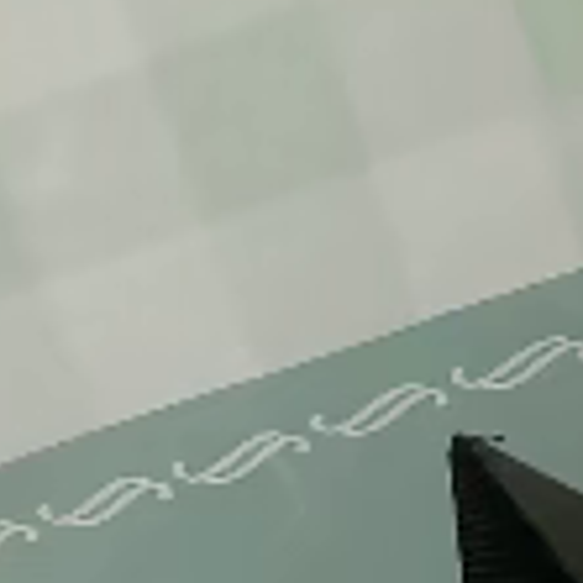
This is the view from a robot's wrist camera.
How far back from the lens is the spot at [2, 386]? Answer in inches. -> 11.4 in
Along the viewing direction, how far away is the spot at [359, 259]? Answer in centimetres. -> 28.5 cm
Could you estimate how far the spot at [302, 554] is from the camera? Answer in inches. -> 12.2 in
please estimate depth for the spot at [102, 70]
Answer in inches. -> 10.5 in
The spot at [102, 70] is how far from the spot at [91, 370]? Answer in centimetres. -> 7.0 cm
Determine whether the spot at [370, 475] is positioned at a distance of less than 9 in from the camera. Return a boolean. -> false
